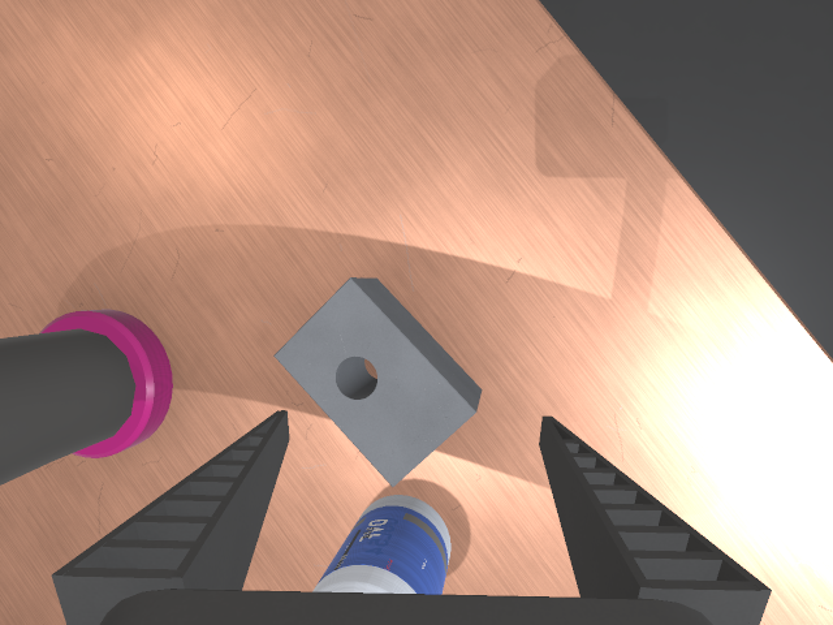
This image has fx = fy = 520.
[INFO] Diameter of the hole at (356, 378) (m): 0.021 m
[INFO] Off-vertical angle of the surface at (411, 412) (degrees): 90°
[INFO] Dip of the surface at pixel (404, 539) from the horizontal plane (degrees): 90°
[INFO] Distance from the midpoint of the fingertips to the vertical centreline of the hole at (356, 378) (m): 0.040 m
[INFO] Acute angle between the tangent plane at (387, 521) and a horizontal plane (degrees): 90°
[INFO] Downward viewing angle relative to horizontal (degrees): 79°
